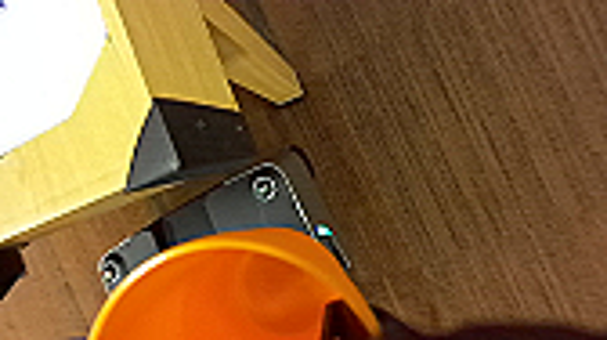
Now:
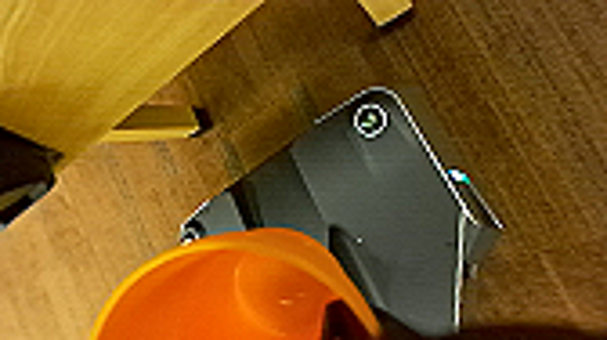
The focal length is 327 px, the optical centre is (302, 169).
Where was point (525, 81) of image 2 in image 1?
[376, 155]
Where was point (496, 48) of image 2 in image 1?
[359, 130]
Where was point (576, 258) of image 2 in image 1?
[404, 279]
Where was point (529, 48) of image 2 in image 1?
[378, 133]
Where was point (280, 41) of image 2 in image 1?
hidden
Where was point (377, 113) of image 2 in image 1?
[269, 185]
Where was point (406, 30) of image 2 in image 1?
[300, 106]
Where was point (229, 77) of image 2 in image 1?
hidden
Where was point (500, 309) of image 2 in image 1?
hidden
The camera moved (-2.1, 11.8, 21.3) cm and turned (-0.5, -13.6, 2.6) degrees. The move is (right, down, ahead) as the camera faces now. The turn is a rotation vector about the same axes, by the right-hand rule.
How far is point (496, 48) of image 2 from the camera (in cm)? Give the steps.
In image 1: (359, 130)
Lens distortion: small
Corrected for the turn = (359, 130) rotated by (0.5, 13.6, -2.6) degrees = (442, 120)
Shift in y = 120 - 48 = 72 px
Pixels from centre = 120 - 169 = -49 px
Depth = (focal length * move down - pixels from centre * move ahead) / shift = (327 * 11.8 - (-49) * 21.3) / 72 = (3858.6 - (-1043.7)) / 72 = 4902.3 / 72 = 68.1 cm
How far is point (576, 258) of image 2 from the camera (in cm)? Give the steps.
In image 1: (404, 279)
Lens distortion: small
Corrected for the turn = (404, 279) rotated by (0.5, 13.6, -2.6) degrees = (503, 281)
Shift in x = 503 - 576 = -73 px
Pixels from centre = 503 - 302 = 201 px
Depth = (focal length * move right - pixels from centre * move ahead) / shift = (327 * (-2.1) - 201 * 21.3) / (-73) = (-686.7 - 4281.3) / (-73) = -4968 / (-73) = 68.1 cm
